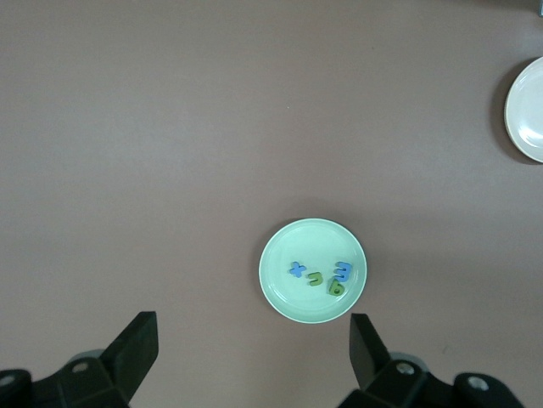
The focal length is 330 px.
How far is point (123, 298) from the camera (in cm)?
63.3
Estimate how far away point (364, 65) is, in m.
0.599
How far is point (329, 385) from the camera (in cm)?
65.9
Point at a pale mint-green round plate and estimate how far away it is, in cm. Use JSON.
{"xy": [316, 242], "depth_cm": 62.6}
